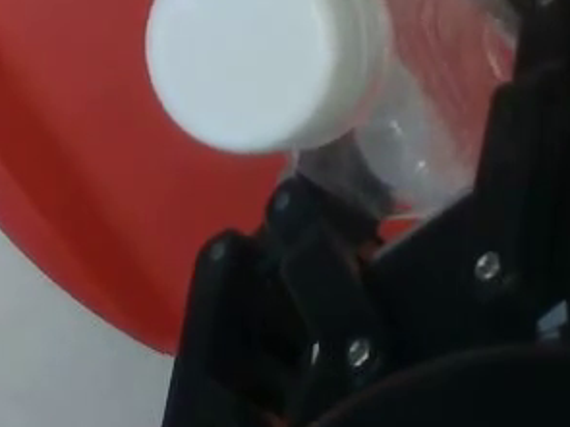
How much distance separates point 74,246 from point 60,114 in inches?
2.33

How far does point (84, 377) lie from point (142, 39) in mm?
183

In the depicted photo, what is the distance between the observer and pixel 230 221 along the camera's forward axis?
53.5 cm

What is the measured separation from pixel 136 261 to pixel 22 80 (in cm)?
9.8

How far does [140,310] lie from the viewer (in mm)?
548

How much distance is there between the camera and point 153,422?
1.952ft

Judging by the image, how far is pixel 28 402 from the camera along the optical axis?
601mm

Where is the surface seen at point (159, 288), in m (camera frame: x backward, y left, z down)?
(-0.554, 0.059, 0.036)

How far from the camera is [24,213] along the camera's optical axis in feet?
1.701

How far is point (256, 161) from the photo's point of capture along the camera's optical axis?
1.707ft

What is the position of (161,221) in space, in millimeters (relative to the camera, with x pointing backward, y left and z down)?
(-541, 57, 4)

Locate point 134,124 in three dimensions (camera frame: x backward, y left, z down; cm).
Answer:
(-52.2, 6.7, -4.0)

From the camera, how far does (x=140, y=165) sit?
1.742 feet

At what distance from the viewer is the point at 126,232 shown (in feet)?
1.784

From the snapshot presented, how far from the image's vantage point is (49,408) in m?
0.601
